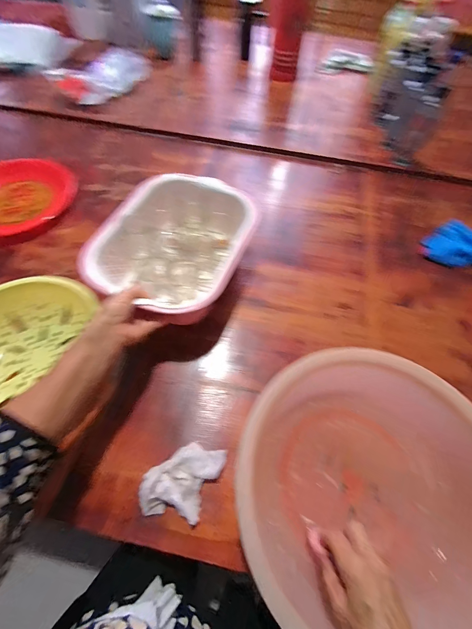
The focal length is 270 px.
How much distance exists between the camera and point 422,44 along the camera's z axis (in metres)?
0.735

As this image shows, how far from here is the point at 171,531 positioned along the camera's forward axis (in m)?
0.373

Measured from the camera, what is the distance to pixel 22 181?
713 mm

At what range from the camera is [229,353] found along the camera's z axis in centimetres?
49.7

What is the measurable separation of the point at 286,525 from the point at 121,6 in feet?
5.513

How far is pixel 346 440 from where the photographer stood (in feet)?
1.394

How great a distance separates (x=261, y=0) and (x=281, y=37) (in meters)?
0.124

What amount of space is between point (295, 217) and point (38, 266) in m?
0.585

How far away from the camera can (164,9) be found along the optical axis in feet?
3.214

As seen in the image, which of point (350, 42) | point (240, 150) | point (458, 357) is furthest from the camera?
point (350, 42)

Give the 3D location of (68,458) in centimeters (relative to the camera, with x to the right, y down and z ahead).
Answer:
(-25.8, 22.1, 42.2)

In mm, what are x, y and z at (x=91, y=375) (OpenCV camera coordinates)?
(-178, 75, 338)

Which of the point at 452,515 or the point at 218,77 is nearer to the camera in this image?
the point at 452,515

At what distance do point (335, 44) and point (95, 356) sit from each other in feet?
4.498

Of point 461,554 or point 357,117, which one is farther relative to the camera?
point 357,117

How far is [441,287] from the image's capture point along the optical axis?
1.863ft

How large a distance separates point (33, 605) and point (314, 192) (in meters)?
1.165

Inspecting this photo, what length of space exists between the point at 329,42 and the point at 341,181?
0.729m

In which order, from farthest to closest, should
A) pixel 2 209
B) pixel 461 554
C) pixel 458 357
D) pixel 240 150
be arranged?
pixel 240 150, pixel 2 209, pixel 458 357, pixel 461 554

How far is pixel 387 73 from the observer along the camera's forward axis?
0.780m

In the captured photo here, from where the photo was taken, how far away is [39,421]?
0.977ft

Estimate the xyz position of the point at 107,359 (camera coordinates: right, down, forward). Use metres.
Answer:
(-0.164, 0.057, 0.351)

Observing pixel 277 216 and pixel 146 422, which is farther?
pixel 277 216
